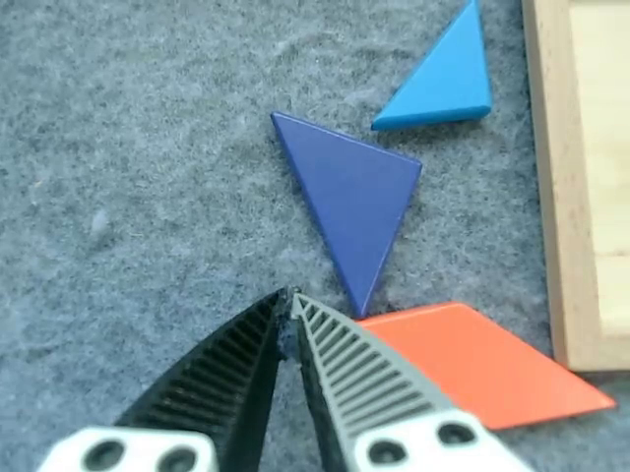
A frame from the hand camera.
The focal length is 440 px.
> distance from camera to the spot at [209, 264]? Report lengths in mm. Just the number.
138
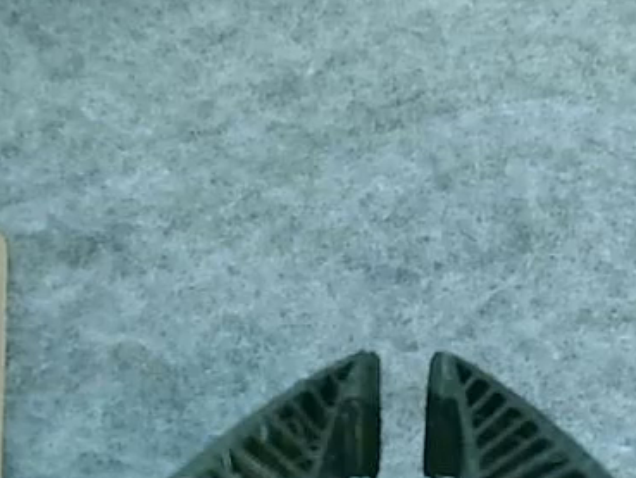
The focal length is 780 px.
> distance from camera to the spot at [399, 6]? Report lengths in mm. Just the number.
211
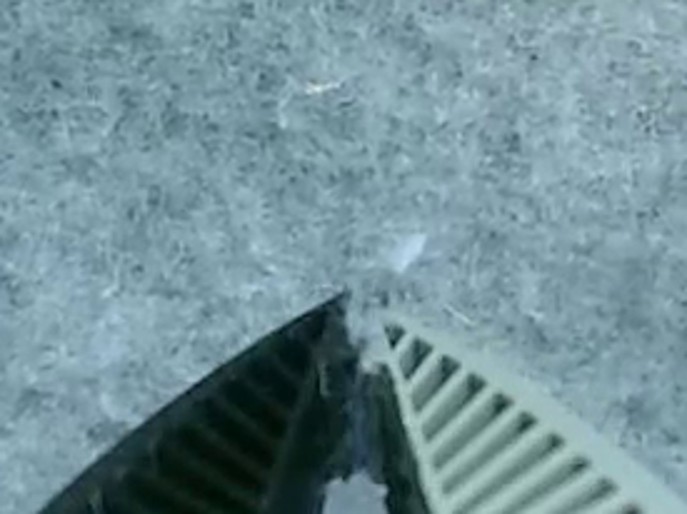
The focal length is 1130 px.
> distance from camera to the spot at [151, 198]? Report lengths in mm. Just the number.
157
